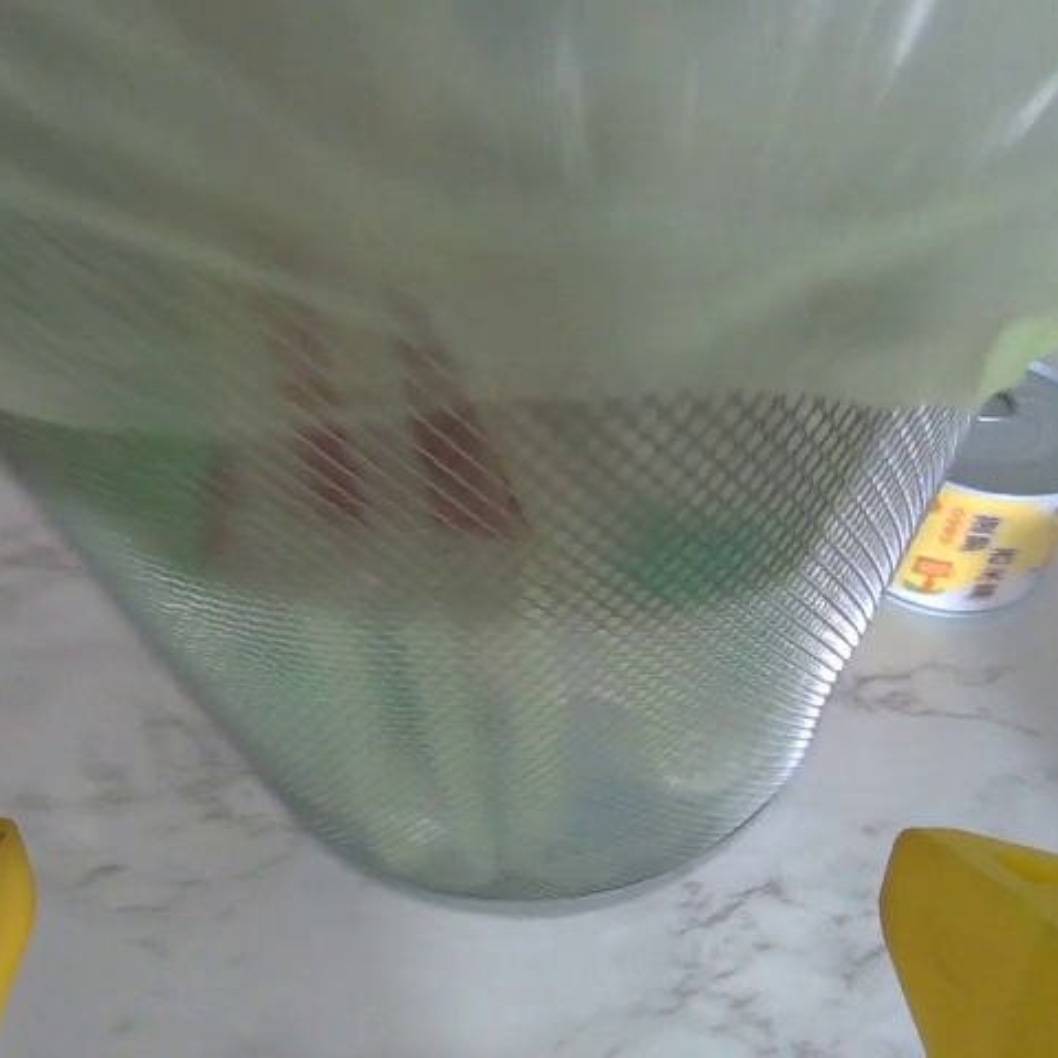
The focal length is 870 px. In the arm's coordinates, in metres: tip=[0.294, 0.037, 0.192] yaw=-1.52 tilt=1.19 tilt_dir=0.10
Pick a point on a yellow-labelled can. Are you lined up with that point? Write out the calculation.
Yellow-labelled can: pixel (1006, 523)
Spot straight below the gripper: below the image
Error right in the image ~ 0.160 m
Error up in the image ~ 0.155 m
Image right, in the arm's axes = (cos(yaw), sin(yaw)) = (cos(-1.52), sin(-1.52)) = (0.051, -0.999)
Image up, in the arm's axes = (-sin(yaw), cos(yaw)) = (0.999, 0.051)
Move = error right * image right + error up * image up = 0.160 * (0.051, -0.999) + 0.155 * (0.999, 0.051) = (0.163, -0.152) m
Goal = tip + move = (0.294, 0.037) + (0.163, -0.152) = (0.457, -0.115) m
Length of the move = sqrt(0.163**2 + (-0.152)**2) = 0.223 m
Lined up (within 0.02 m)? 0.223 >= 0.02, so no
